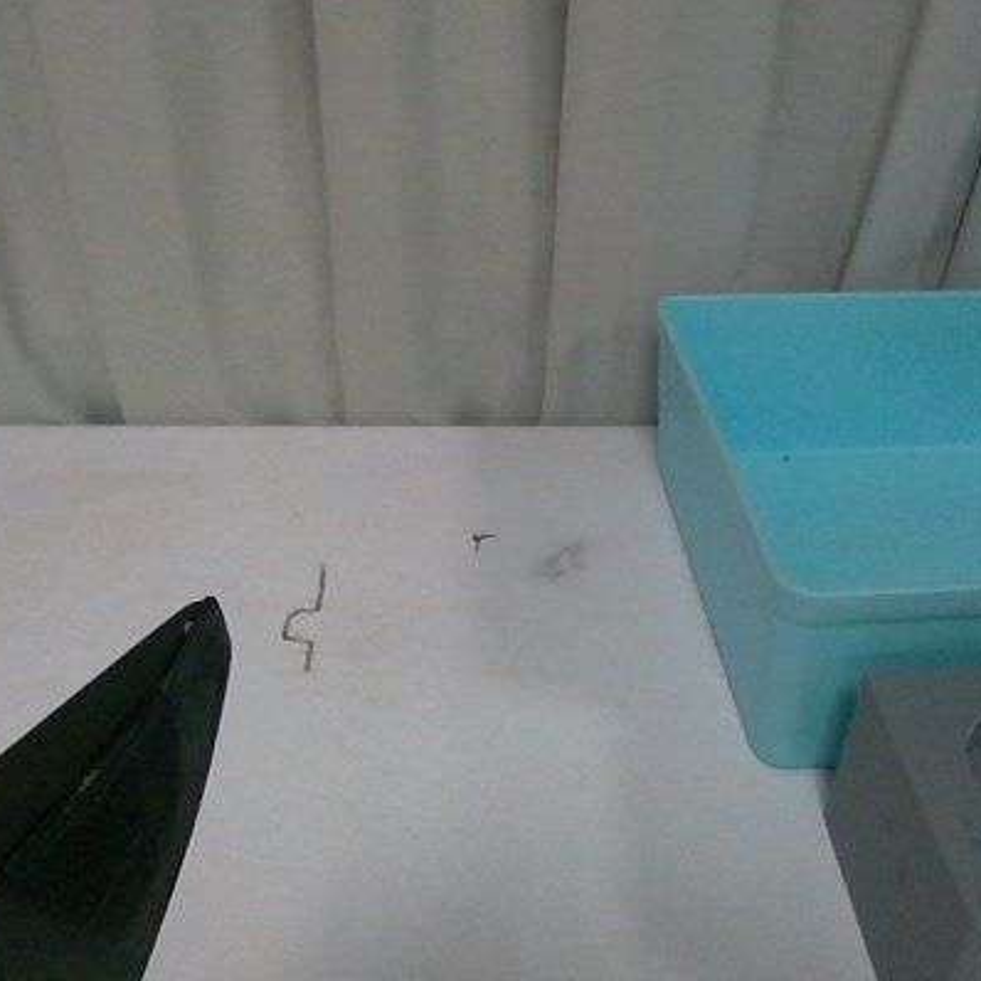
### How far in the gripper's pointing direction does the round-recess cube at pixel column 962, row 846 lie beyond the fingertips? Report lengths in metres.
Approx. 0.100 metres.

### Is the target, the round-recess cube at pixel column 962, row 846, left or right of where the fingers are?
For the round-recess cube at pixel column 962, row 846, it's right.

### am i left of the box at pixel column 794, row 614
yes

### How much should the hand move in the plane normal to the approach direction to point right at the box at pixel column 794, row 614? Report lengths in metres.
Move the gripper 0.088 metres to the right and 0.166 metres down.

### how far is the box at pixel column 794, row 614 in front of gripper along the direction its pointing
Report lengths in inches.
7.2 inches more.

